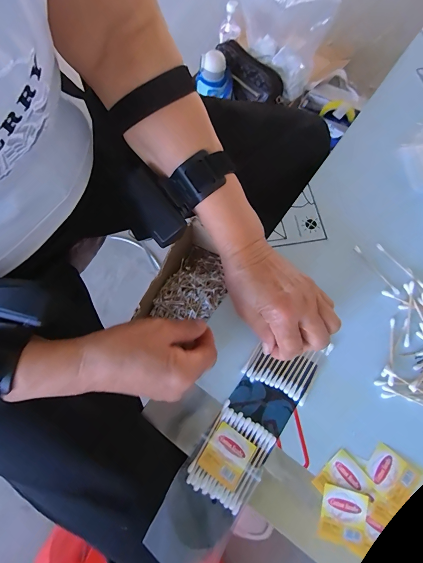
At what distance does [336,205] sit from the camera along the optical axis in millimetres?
395

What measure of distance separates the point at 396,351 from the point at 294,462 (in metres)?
0.16

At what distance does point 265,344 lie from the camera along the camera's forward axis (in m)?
0.32

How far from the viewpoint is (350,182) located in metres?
0.41

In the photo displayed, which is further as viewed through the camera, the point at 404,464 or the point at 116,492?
the point at 404,464

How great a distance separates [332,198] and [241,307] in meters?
0.21

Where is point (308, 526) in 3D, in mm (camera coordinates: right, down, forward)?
(87, 222, 278)

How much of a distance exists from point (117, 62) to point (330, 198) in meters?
0.29

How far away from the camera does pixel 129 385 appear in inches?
9.49

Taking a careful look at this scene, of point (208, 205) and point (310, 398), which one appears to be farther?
point (310, 398)

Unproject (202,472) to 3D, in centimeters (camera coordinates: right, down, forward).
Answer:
(-0.8, 17.5, 28.1)

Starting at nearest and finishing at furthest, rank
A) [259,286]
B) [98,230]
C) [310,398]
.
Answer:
1. [259,286]
2. [310,398]
3. [98,230]

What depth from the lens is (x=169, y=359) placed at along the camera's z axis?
0.802 feet

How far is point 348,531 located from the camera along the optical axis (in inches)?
10.81

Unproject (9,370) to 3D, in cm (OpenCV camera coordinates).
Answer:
(-14.3, 6.3, 21.8)

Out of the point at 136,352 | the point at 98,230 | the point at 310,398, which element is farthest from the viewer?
the point at 98,230

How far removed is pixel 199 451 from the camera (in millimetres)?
289

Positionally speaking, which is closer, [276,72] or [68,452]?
[68,452]

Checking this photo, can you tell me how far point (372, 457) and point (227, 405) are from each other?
0.15 m

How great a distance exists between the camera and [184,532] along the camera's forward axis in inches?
9.98

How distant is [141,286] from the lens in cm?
83.3

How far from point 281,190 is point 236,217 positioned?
0.654 feet

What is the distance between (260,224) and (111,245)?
0.66 metres
